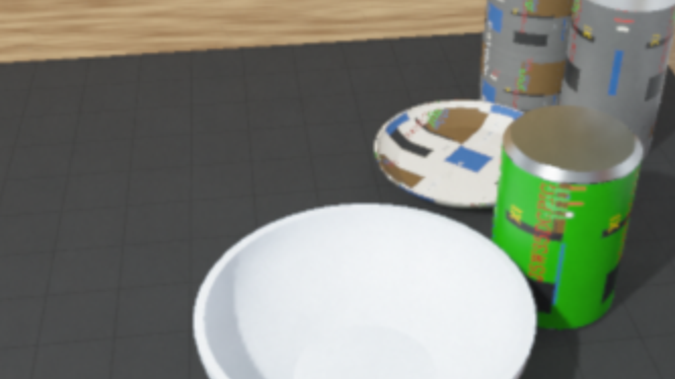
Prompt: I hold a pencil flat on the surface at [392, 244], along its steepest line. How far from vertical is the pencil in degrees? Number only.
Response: 30

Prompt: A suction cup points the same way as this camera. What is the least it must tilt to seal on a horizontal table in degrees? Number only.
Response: 55

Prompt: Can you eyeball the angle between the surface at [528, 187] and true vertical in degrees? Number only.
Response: 0

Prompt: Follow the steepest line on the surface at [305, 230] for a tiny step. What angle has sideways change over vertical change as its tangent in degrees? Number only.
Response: 10

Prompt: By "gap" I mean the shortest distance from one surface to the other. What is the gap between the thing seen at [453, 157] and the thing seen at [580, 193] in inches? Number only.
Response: 1.4

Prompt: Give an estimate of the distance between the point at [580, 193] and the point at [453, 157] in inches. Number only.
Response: 8.1

